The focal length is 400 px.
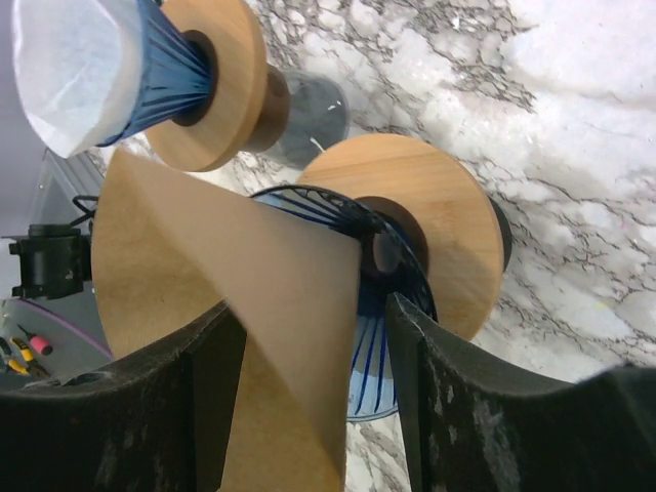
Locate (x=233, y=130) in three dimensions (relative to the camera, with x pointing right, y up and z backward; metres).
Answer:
(-0.060, 0.072, -0.244)

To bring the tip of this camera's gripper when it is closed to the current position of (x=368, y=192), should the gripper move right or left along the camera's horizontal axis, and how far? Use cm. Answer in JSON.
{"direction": "right", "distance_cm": 2.4}

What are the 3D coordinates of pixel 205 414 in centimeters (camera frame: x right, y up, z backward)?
(-3.2, -4.2, -10.1)

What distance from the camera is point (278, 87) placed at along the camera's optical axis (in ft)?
0.960

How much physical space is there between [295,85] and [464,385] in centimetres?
37.4

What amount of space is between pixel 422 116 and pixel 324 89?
0.330 ft

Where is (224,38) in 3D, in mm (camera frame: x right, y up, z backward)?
(-64, 128, -242)

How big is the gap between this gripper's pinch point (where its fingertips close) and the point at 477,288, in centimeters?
7.3

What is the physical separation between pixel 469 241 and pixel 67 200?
0.709 m

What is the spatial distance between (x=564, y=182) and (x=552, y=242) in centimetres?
4.2

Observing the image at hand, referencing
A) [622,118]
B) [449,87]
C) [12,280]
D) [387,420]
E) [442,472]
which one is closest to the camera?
[442,472]

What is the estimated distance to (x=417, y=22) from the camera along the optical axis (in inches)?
12.62

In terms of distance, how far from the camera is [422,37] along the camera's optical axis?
1.047ft

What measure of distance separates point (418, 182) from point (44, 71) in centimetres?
22.3

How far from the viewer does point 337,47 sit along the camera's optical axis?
1.190 ft

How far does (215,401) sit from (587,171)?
27.3cm

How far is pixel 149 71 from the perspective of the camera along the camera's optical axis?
0.197 metres

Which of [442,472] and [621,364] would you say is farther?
[621,364]

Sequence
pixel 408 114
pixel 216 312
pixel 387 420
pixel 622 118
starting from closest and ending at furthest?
1. pixel 216 312
2. pixel 622 118
3. pixel 408 114
4. pixel 387 420

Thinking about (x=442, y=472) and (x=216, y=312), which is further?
(x=216, y=312)

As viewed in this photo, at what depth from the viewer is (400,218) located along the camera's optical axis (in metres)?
0.189

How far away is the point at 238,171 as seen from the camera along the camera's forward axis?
1.457ft

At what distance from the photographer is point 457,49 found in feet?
1.002

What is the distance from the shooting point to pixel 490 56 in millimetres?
293

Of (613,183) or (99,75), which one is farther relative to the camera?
(613,183)

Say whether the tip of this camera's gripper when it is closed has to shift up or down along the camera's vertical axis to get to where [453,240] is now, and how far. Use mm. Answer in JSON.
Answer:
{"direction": "up", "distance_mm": 23}

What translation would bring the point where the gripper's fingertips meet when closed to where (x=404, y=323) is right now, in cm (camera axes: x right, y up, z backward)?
(2.6, -0.1, 3.7)
